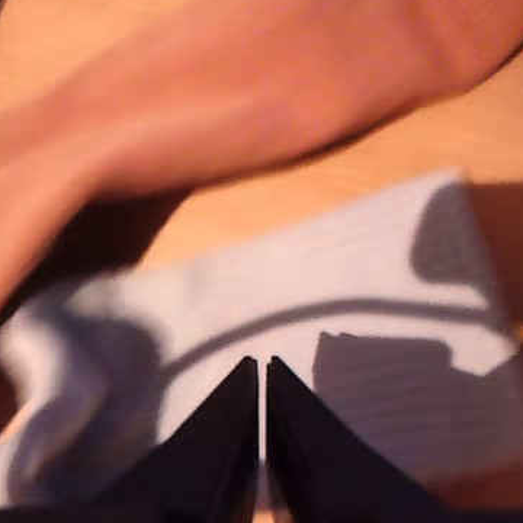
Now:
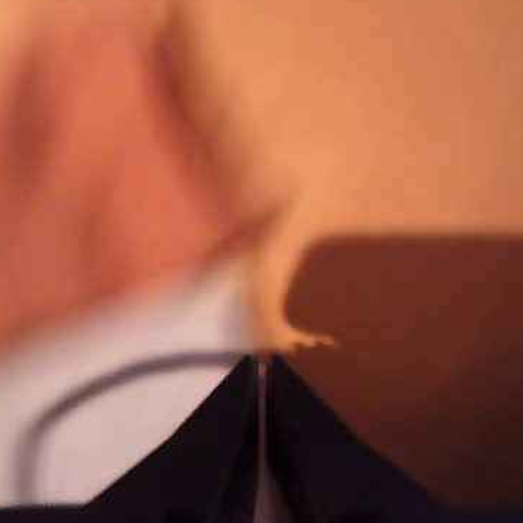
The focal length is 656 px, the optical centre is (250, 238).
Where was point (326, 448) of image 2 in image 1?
on the gripper
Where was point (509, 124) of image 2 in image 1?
out of view
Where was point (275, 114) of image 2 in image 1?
out of view
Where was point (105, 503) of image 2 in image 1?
on the gripper
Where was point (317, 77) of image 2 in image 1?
out of view
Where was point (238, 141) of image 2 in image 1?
out of view
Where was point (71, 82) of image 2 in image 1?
out of view
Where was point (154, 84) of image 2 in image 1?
out of view
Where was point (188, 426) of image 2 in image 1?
on the gripper
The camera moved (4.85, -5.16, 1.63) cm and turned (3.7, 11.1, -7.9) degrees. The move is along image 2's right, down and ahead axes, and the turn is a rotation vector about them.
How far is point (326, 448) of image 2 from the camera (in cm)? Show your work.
Same point in image 1: it moves with the camera, so can't triangulate
Estimated depth ~ 9.2 cm
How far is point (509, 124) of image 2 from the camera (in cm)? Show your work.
Same point in image 1: out of view, so can't triangulate
Estimated depth ~ 18.9 cm
